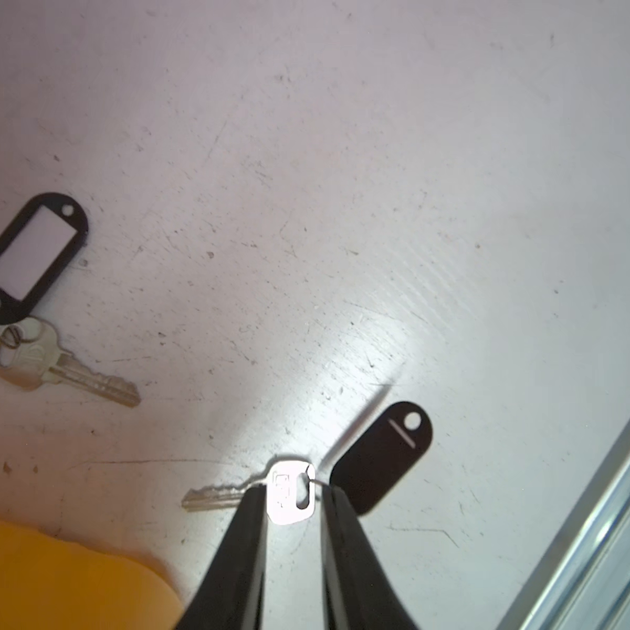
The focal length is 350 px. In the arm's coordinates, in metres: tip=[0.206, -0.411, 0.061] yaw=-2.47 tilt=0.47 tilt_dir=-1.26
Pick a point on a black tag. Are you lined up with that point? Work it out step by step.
Black tag: pixel (382, 455)
Spot straight below the gripper: (270, 438)
Gap right in the image ≈ 0.049 m
Gap up in the image ≈ -0.011 m
Image right, in the arm's axes = (cos(yaw), sin(yaw)) = (cos(-2.47), sin(-2.47)) = (-0.783, -0.622)
Image up, in the arm's axes = (-sin(yaw), cos(yaw)) = (0.622, -0.783)
Move = gap right × image right + gap up × image up = 0.049 × (-0.783, -0.622) + (-0.011) × (0.622, -0.783) = (-0.045, -0.022) m
Target = tip + move = (0.206, -0.411) + (-0.045, -0.022) = (0.161, -0.433) m
Distance to move = √((-0.045)² + (-0.022)²) = 0.050 m
Lined up (within 0.02 m)? 0.050 ≥ 0.02, so no
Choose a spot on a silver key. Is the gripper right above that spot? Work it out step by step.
Silver key: pixel (290, 491)
Spot straight below the gripper: (270, 438)
Gap right in the image ≈ 0.009 m
Gap up in the image ≈ -0.021 m
Image right, in the arm's axes = (cos(yaw), sin(yaw)) = (cos(-2.47), sin(-2.47)) = (-0.783, -0.622)
Image up, in the arm's axes = (-sin(yaw), cos(yaw)) = (0.622, -0.783)
Move = gap right × image right + gap up × image up = 0.009 × (-0.783, -0.622) + (-0.021) × (0.622, -0.783) = (-0.020, 0.011) m
Target = tip + move = (0.206, -0.411) + (-0.020, 0.011) = (0.186, -0.400) m
Distance to move = √((-0.020)² + 0.011²) = 0.023 m
Lined up (within 0.02 m)? 0.023 ≥ 0.02, so no
